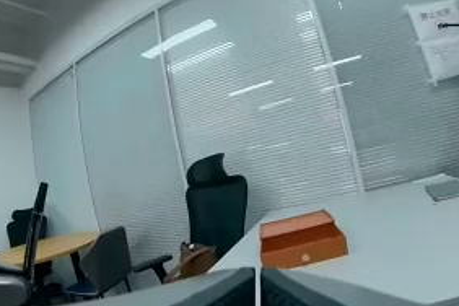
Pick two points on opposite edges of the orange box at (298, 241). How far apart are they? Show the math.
True size ≈ 26.8 cm
Edge pixels: (260, 250), (341, 231)
Size in the image = √((341 − 260)² + (250 − 231)²) = 83 px
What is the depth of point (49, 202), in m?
2.288
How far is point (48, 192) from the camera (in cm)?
229.4
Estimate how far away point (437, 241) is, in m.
0.522
